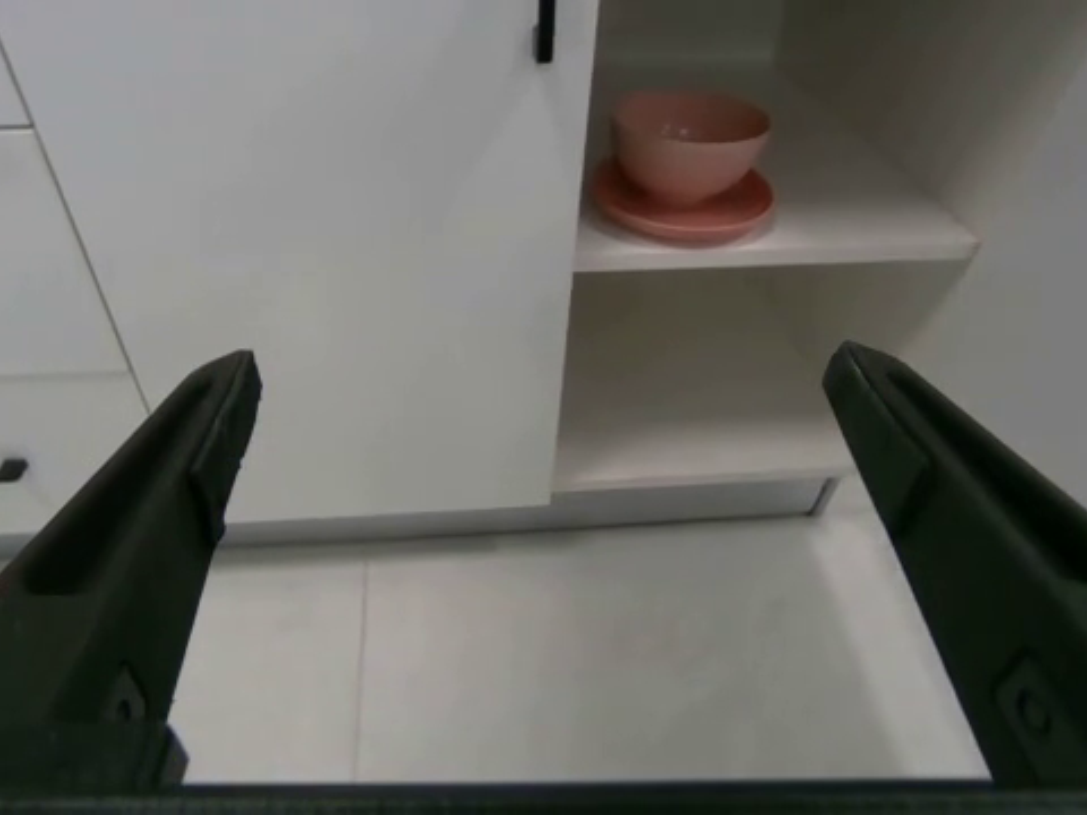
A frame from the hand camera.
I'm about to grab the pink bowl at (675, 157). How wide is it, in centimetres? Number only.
12.8

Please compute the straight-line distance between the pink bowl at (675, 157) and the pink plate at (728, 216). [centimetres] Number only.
7.3

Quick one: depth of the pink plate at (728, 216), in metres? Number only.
0.673

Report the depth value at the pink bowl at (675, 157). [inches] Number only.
25.5

